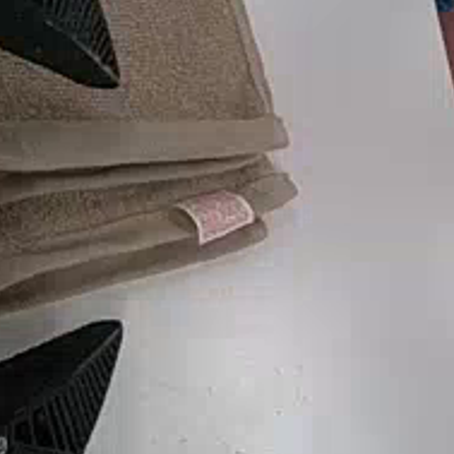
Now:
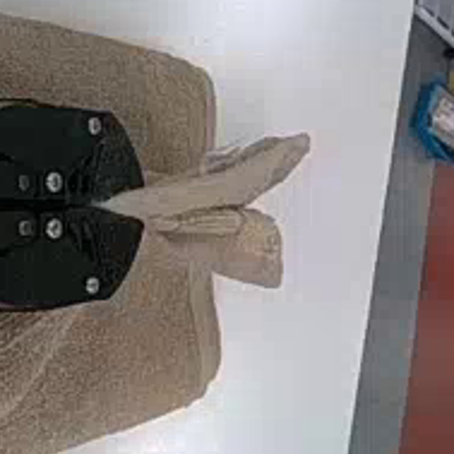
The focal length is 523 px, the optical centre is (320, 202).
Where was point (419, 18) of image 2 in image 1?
out of view
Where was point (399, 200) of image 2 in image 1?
hidden
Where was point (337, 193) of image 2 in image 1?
out of view
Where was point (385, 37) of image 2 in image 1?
out of view
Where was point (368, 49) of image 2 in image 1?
out of view
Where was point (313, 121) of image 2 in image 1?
out of view
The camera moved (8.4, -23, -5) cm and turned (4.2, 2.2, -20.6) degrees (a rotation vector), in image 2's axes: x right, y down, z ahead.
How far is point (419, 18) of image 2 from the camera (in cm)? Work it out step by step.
Match in image 1: out of view, so can't triangulate
Estimated depth ≈ 205.9 cm
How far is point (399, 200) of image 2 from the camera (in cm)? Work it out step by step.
Match in image 1: hidden, so can't triangulate
Estimated depth ≈ 208.2 cm
